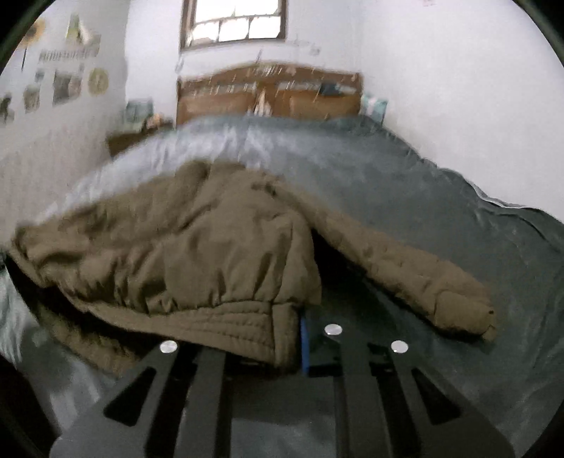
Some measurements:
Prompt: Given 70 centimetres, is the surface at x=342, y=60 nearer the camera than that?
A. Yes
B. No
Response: B

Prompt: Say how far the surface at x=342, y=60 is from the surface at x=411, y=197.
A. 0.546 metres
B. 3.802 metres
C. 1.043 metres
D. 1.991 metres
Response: D

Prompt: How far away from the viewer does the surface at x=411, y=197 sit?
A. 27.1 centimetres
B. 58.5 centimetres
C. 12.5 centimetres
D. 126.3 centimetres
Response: B

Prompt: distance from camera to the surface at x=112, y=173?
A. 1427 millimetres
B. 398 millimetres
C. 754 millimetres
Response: C

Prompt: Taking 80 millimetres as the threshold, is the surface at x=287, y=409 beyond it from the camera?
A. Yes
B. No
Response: A

